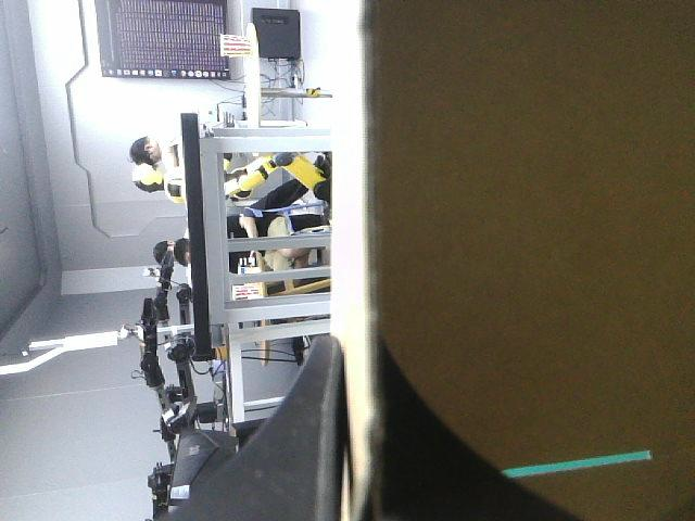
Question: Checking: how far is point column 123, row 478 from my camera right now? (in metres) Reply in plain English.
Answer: Estimated at 3.00 metres.

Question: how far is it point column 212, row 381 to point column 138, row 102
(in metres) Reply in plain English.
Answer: Just about 3.11 metres.

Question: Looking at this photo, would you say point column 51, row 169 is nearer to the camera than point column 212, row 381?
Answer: no

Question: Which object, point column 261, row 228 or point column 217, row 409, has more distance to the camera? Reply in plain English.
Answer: I think point column 261, row 228.

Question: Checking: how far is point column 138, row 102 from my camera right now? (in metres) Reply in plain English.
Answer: Looks like 4.49 metres.

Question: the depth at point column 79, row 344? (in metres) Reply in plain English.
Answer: Estimated at 2.00 metres.

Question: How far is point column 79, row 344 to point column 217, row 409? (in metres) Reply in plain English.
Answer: About 0.59 metres apart.

